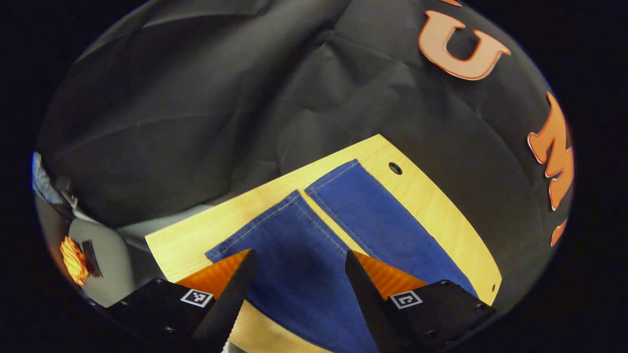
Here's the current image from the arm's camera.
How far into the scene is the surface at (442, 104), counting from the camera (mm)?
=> 464 mm
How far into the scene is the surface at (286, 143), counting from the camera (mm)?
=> 835 mm
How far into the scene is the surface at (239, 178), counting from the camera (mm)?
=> 938 mm
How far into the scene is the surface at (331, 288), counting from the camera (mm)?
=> 221 mm
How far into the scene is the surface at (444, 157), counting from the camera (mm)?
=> 549 mm
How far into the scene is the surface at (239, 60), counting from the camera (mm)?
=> 402 mm
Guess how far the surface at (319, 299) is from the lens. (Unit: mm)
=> 203 mm
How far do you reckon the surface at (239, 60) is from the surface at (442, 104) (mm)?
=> 681 mm
